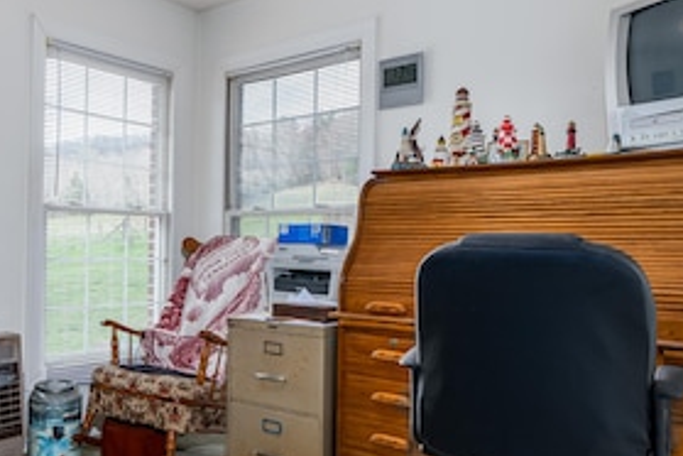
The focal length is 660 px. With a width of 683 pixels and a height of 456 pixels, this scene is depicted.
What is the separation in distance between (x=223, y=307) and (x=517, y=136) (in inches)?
64.9

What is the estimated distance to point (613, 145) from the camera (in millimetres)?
2524

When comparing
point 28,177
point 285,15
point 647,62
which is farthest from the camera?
point 285,15

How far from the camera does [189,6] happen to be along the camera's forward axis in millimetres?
4229

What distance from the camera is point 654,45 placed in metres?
2.50

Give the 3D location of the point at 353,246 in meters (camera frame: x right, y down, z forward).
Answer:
(0.02, 0.08, 2.74)

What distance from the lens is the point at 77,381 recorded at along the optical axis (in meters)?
3.46

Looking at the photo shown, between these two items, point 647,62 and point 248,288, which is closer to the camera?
point 647,62

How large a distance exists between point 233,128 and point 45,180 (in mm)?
1324

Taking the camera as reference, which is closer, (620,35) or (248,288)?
(620,35)

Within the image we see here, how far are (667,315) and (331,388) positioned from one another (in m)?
1.15

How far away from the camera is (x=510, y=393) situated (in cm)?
174

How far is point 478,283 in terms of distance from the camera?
1745mm

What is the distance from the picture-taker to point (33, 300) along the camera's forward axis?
10.6 ft

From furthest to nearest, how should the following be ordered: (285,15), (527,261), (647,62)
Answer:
(285,15)
(647,62)
(527,261)

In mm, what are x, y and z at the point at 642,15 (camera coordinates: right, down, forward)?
(961, -711, 2560)

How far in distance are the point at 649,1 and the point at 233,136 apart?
2423mm

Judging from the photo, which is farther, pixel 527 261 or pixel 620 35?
pixel 620 35

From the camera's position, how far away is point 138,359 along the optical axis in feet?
12.0

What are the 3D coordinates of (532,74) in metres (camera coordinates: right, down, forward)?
(0.79, -0.67, 3.24)

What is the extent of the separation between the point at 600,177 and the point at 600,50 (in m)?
0.90

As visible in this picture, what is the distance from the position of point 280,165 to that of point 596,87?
1718mm

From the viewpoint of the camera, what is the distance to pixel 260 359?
282 cm
